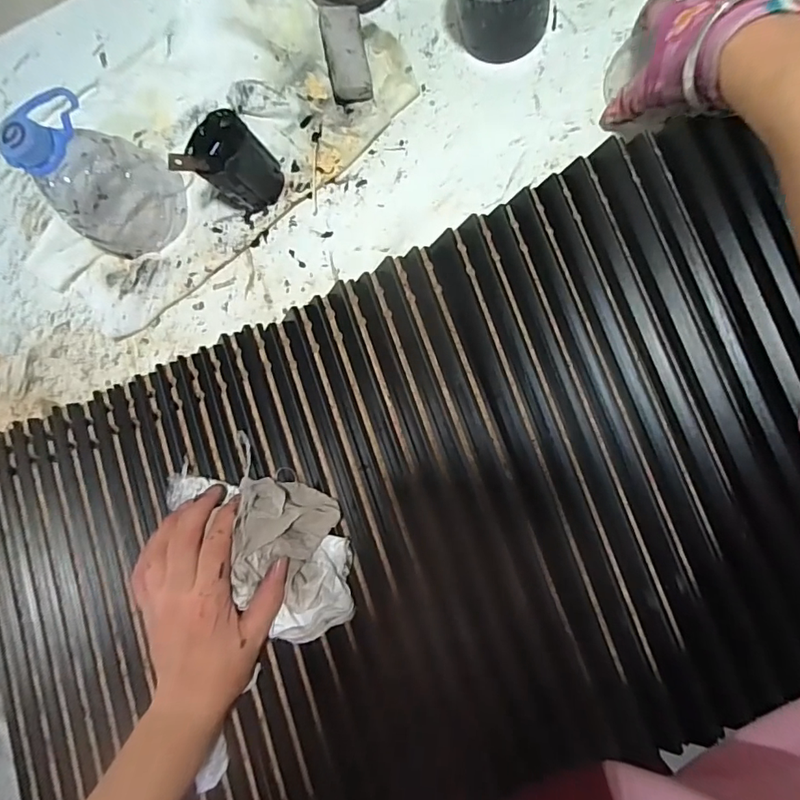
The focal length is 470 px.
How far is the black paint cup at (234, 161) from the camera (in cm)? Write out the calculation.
Edges: (201, 122), (274, 204)
Actual span ≈ 9.5 cm
Span in the image = √((274 - 201)² + (204 - 122)²) = 110 px
Distance from the camera = focal length · actual span / span in the image = 470 · 9.5 / 110 = 40.6 cm
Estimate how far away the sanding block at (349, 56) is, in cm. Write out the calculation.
Edges: (336, 6), (355, 103)
Actual span ≈ 8.5 cm
Span in the image = √((355 - 336)² + (103 - 6)²) = 99 px
Distance from the camera = focal length · actual span / span in the image = 470 · 8.5 / 99 = 40.4 cm
